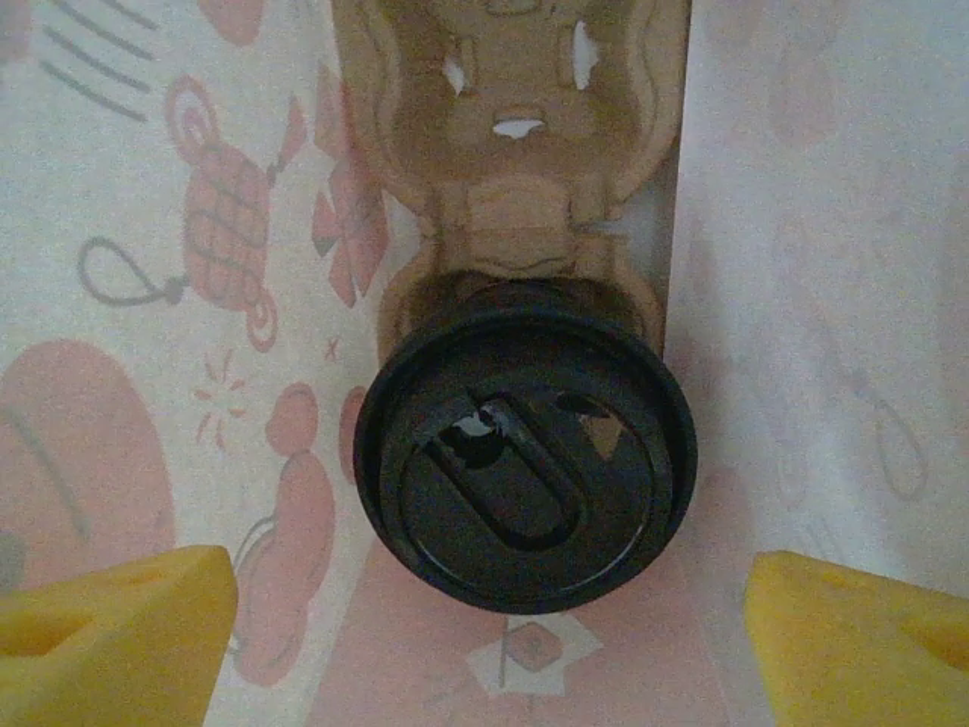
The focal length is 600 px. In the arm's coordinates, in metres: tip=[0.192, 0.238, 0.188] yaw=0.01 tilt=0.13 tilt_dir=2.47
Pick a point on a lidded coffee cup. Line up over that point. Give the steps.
Lidded coffee cup: pixel (523, 456)
Going straight down, the gripper lands at: (509, 434)
Gap right in the image ≈ 0.003 m
Gap up in the image ≈ -0.006 m
Image right, in the arm's axes = (cos(yaw), sin(yaw)) = (cos(0.01), sin(0.01)) = (1.000, 0.010)
Image up, in the arm's axes = (-sin(yaw), cos(yaw)) = (-0.010, 1.000)
Move = gap right · image right + gap up · image up = 0.003 · (1.000, 0.010) + (-0.006) · (-0.010, 1.000) = (0.003, -0.006) m
New position = tip + move = (0.192, 0.238) + (0.003, -0.006) = (0.195, 0.232) m
Length of the move = √(0.003² + (-0.006)²) = 0.007 m
Lined up already (within 0.02 m)? 0.007 < 0.02, so yes
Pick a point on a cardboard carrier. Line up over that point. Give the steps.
Cardboard carrier: pixel (515, 137)
Going straight down, the gripper lands at: (509, 434)
Gap right in the image ≈ -0.007 m
Gap up in the image ≈ 0.061 m
Image right, in the arm's axes = (cos(yaw), sin(yaw)) = (cos(0.01), sin(0.01)) = (1.000, 0.010)
Image up, in the arm's axes = (-sin(yaw), cos(yaw)) = (-0.010, 1.000)
Move = gap right · image right + gap up · image up = -0.007 · (1.000, 0.010) + 0.061 · (-0.010, 1.000) = (-0.008, 0.061) m
New position = tip + move = (0.192, 0.238) + (-0.008, 0.061) = (0.184, 0.299) m
Length of the move = √((-0.008)² + 0.061²) = 0.062 m
Lined up already (within 0.02 m)? 0.062 ≥ 0.02, so no
